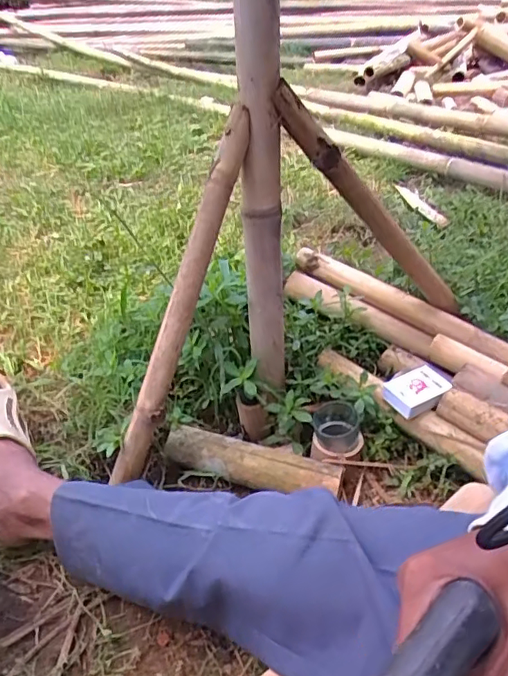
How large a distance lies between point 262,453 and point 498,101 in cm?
175.4

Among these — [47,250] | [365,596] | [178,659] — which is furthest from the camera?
[47,250]

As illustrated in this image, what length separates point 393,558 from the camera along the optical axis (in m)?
0.47

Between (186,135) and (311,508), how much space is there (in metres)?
1.60

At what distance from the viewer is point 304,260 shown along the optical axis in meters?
1.08

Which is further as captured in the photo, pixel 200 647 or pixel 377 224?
pixel 377 224

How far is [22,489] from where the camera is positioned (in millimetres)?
689

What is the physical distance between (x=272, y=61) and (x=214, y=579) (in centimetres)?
59.0

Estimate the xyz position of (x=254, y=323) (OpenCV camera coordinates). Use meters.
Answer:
(0.001, -0.024, 0.853)

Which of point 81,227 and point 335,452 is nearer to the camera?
point 335,452

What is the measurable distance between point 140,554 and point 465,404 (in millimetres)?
514

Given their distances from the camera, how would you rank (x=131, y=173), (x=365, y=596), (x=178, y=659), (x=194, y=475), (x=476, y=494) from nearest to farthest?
(x=365, y=596) → (x=178, y=659) → (x=476, y=494) → (x=194, y=475) → (x=131, y=173)

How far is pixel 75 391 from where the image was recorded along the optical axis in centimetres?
90.0

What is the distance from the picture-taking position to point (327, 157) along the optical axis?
0.74 m

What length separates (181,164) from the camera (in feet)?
5.43

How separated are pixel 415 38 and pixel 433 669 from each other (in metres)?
2.72

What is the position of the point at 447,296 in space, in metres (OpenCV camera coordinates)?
(0.350, -0.076, 0.969)

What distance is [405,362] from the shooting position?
96.3 centimetres

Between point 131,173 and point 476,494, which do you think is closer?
point 476,494

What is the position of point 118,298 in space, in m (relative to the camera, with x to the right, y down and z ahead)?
(-0.267, -0.079, 1.058)

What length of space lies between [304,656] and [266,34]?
2.199ft

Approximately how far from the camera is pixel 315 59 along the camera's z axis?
2.51m

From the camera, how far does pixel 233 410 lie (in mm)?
937
